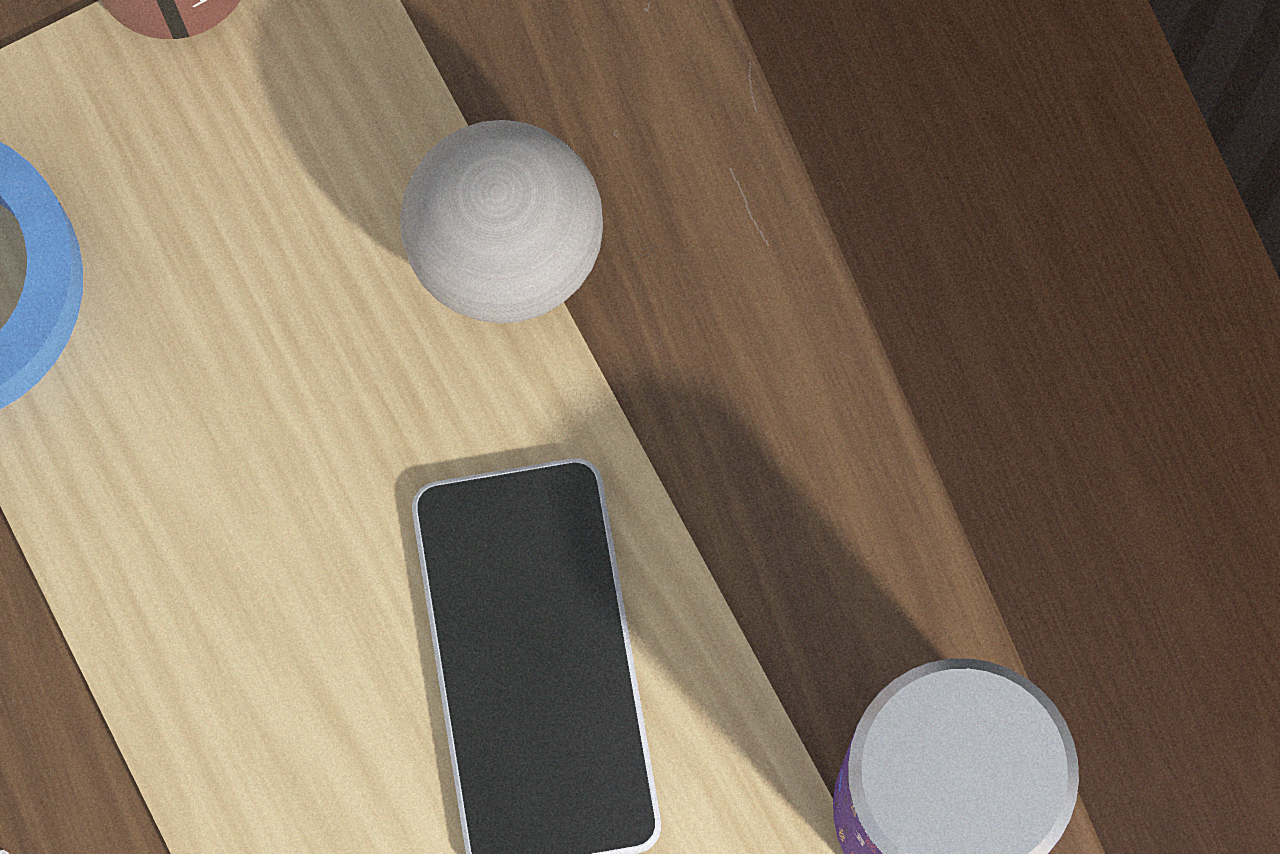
**Question:** need distance the can @ [957, 766] to the phone @ [535, 662]
Reply in plain English.
**Answer:** Taking depth into account, the can @ [957, 766] and the phone @ [535, 662] are 0.180 m apart.

**Question:** Which is the more faraway one, the spot at pixel [1098, 83] or the ball @ [501, 221]? Reply in plain English.
**Answer:** In this photo, of the spot at pixel [1098, 83] and the ball @ [501, 221], the more distant one is the spot at pixel [1098, 83].

**Question:** Is the spot at pixel [934, 14] in front of the can @ [957, 766], as seen from the camera?
**Answer:** no

**Question:** Give the depth of the phone @ [535, 662] relative to the camera. Reply in plain English.
**Answer:** The depth of the phone @ [535, 662] is 1.129 m.

**Question:** Let me check the distance from the ball @ [501, 221] to the spot at pixel [595, 252]. Reply in plain English.
**Answer:** The real-world distance between the ball @ [501, 221] and the spot at pixel [595, 252] is approximately 0.044 m.

**Question:** Which of the spot at pixel [1065, 695] or the spot at pixel [718, 172] is the shorter distance from the camera? Reply in plain English.
**Answer:** When the spot at pixel [1065, 695] and the spot at pixel [718, 172] are compared by distance to the camera, the closer is the spot at pixel [718, 172].

**Question:** camera to the spot at pixel [506, 711] distance pls
Reply in plain English.
**Answer:** The spot at pixel [506, 711] is at a depth of 1.125 m.

